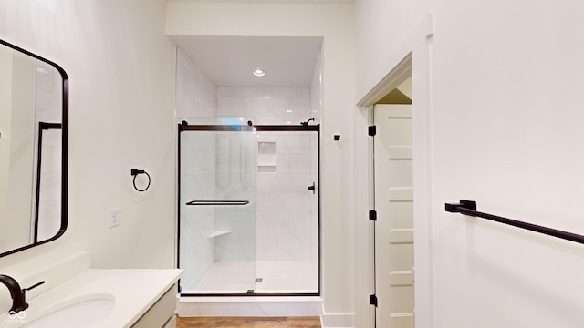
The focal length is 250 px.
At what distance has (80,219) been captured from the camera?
1334mm

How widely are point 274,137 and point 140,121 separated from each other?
1956 mm

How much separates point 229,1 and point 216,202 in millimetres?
2033

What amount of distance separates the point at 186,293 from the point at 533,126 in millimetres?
2841

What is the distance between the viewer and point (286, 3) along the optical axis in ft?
7.48

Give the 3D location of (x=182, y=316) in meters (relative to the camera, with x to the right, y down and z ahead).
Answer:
(-1.04, 1.46, 2.38)

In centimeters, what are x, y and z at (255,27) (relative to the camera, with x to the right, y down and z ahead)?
(-34, -125, 228)

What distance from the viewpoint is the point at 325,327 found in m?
2.17

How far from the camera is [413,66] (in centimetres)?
114

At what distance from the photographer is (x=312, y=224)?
3365mm

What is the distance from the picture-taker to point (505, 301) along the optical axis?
2.28 feet

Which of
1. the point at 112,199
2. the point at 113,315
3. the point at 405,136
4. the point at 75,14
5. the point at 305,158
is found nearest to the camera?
the point at 113,315

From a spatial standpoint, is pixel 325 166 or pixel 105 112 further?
pixel 325 166

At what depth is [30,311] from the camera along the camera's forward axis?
966mm

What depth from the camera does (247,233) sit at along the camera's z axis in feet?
9.80

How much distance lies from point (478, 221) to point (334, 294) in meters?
1.72

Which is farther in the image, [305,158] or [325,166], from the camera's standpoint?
[305,158]

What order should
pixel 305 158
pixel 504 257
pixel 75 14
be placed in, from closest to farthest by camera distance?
pixel 504 257, pixel 75 14, pixel 305 158

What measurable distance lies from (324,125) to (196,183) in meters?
1.56

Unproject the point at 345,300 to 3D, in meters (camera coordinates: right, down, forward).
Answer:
(0.47, 1.20, 2.19)

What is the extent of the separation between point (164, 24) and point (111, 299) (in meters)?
2.22

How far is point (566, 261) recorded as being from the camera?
54 cm

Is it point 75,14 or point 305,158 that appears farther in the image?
point 305,158
